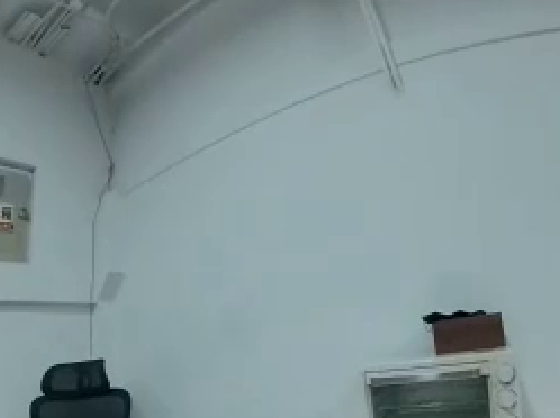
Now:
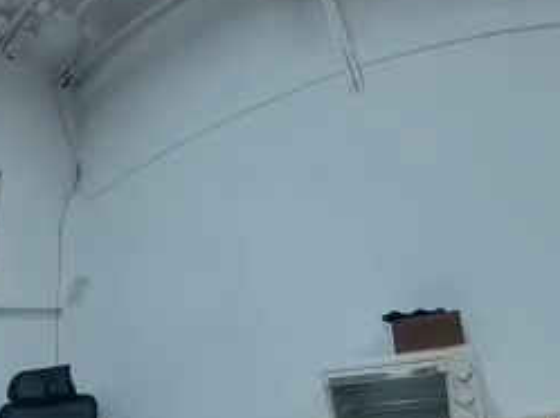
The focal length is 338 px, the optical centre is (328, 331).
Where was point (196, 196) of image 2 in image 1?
[232, 194]
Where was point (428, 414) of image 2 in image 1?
[468, 416]
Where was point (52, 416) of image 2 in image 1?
[85, 410]
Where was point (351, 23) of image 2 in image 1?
[388, 22]
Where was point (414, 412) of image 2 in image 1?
[454, 414]
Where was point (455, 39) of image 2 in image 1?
[493, 38]
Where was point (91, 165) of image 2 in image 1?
[124, 162]
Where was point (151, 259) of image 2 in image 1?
[187, 256]
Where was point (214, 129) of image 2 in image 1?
[250, 127]
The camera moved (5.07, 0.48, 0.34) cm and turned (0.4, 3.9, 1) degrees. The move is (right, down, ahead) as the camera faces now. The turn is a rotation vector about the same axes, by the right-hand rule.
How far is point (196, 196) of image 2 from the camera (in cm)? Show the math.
In image 1: (232, 194)
Lens distortion: too large to triangulate
Depth ≈ 139.3 cm
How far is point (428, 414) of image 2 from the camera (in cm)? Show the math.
In image 1: (468, 416)
Lens distortion: too large to triangulate
Depth ≈ 84.5 cm
